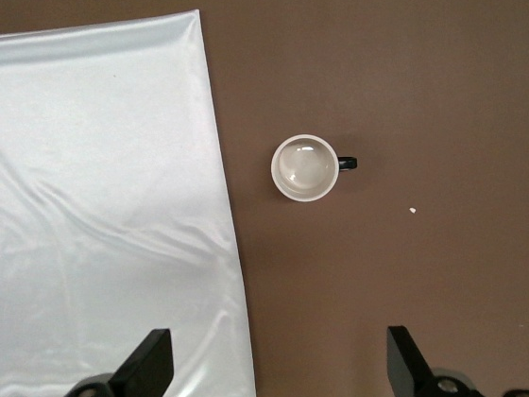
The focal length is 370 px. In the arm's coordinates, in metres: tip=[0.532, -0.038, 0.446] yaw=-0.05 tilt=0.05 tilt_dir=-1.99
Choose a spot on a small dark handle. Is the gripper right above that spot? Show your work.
Small dark handle: at (347, 163)
Where the gripper would land: (299, 200)
Gap right in the image ≈ 0.075 m
Gap up in the image ≈ 0.050 m
Image right, in the arm's axes = (cos(yaw), sin(yaw)) = (cos(-0.05), sin(-0.05)) = (0.999, -0.050)
Image up, in the arm's axes = (-sin(yaw), cos(yaw)) = (0.050, 0.999)
Move = gap right × image right + gap up × image up = 0.075 × (0.999, -0.050) + 0.050 × (0.050, 0.999) = (0.077, 0.046) m
Goal = tip + move = (0.532, -0.038) + (0.077, 0.046) = (0.609, 0.008) m
Length of the move = √(0.077² + 0.046²) = 0.090 m
Lined up (within 0.02 m)? 0.090 ≥ 0.02, so no
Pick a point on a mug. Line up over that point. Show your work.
Mug: at (307, 165)
Where the gripper would land: (299, 200)
Gap right in the image ≈ 0.013 m
Gap up in the image ≈ 0.045 m
Image right, in the arm's axes = (cos(yaw), sin(yaw)) = (cos(-0.05), sin(-0.05)) = (0.999, -0.050)
Image up, in the arm's axes = (-sin(yaw), cos(yaw)) = (0.050, 0.999)
Move = gap right × image right + gap up × image up = 0.013 × (0.999, -0.050) + 0.045 × (0.050, 0.999) = (0.015, 0.044) m
Goal = tip + move = (0.532, -0.038) + (0.015, 0.044) = (0.547, 0.006) m
Length of the move = √(0.015² + 0.044²) = 0.046 m
Lined up before moving (within 0.02 m)? 0.046 ≥ 0.02, so no
